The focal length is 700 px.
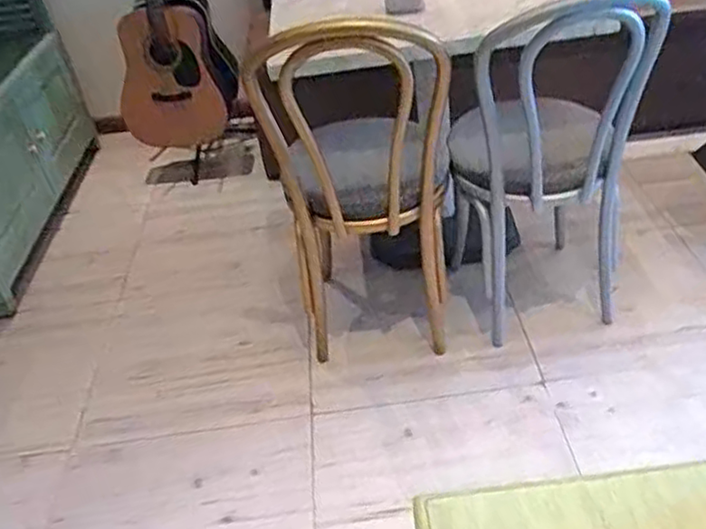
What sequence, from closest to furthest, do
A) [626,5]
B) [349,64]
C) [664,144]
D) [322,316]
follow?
[626,5] < [349,64] < [322,316] < [664,144]

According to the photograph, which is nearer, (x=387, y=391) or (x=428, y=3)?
(x=387, y=391)

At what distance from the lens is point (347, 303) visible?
6.731 feet

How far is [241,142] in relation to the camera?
2816 mm

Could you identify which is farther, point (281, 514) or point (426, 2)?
point (426, 2)

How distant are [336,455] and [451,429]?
0.28m

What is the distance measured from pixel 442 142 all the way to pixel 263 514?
0.96m

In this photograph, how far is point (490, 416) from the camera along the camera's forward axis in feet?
5.48

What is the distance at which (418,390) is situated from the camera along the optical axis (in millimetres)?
1767

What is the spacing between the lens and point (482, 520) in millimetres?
580

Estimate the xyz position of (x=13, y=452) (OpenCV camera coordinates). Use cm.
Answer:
(-82.8, 46.1, 176.2)

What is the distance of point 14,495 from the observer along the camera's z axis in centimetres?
168.4

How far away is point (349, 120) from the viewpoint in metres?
1.87

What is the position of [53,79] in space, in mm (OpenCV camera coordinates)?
(-961, -597, 2339)

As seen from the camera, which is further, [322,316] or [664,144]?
[664,144]

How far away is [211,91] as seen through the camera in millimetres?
2599

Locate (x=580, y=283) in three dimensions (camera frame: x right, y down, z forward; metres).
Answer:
(0.686, 0.057, 2.075)

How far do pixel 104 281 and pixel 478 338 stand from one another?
1195 mm

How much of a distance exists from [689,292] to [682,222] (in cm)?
36.5

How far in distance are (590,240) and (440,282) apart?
0.69 m

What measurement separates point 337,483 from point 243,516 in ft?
0.70

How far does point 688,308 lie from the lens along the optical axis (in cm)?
189.9

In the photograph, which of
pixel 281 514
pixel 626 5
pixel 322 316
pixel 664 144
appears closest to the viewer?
pixel 626 5
